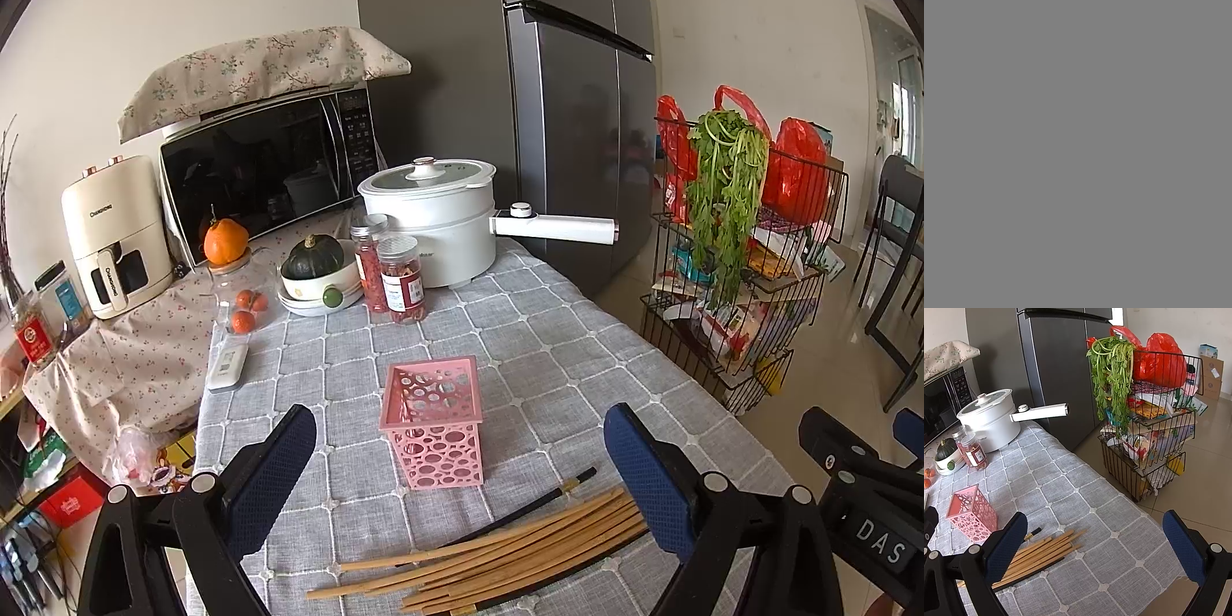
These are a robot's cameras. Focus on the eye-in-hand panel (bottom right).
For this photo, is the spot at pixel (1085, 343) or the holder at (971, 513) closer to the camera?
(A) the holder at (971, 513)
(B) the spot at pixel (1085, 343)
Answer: A
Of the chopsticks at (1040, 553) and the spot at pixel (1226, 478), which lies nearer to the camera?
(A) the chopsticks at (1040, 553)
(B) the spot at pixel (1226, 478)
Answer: A
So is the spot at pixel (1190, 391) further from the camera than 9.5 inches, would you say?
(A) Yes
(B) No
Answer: A
